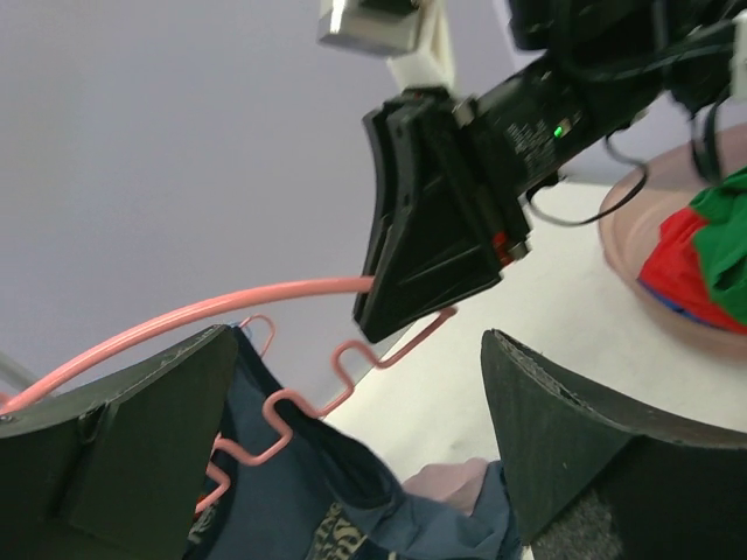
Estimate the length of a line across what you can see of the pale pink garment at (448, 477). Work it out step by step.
True size ≈ 8.4 cm
Opposite edges: (424, 468), (481, 489)
Size in pixels = √((481 − 424)² + (489 − 468)²) = 61 px
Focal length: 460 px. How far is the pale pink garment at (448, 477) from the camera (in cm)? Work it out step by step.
Distance from the camera = focal length × true size / size in pixels = 460 × 8.4 / 61 = 63.3 cm
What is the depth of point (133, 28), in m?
0.575
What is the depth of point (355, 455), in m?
0.551
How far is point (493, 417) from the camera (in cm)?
13.3
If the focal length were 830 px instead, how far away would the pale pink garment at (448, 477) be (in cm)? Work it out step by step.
Distance from the camera = focal length × true size / size in pixels = 830 × 8.4 / 61 = 114.3 cm
